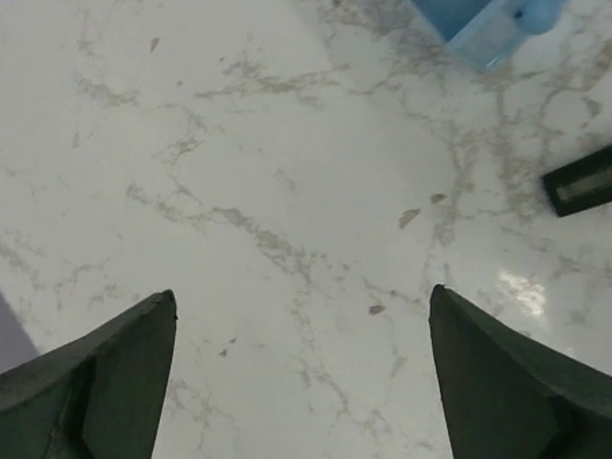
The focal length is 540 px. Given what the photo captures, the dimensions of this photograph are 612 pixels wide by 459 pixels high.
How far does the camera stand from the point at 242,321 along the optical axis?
0.384 m

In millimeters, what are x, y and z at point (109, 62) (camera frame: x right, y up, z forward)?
(-152, 130, 416)

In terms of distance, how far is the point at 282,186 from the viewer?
35.8cm

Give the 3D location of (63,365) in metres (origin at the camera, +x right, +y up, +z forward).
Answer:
(-0.042, -0.023, 0.092)

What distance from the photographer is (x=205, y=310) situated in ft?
1.305

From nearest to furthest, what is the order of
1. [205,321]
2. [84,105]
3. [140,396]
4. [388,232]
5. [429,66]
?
[140,396]
[429,66]
[388,232]
[205,321]
[84,105]

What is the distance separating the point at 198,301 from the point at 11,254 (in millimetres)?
217

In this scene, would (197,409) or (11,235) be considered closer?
(197,409)

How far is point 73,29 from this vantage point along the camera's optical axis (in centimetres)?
43.0

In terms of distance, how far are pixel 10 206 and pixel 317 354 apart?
0.324 metres

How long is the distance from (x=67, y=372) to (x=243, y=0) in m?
0.322

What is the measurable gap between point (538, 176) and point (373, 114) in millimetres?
101

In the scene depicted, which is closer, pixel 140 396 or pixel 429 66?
pixel 140 396

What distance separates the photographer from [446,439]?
32.4 centimetres

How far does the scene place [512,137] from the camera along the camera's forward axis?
29.0 cm

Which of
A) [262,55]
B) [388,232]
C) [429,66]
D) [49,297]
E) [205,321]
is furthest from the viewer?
[49,297]

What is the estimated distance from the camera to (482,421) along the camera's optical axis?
0.103 m

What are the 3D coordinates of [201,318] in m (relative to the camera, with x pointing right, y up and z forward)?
(-0.078, -0.067, 0.400)

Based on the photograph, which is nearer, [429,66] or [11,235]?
[429,66]

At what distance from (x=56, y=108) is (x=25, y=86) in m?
0.044

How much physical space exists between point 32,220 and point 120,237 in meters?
0.108

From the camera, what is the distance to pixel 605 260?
0.904 ft

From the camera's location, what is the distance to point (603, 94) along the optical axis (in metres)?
0.269
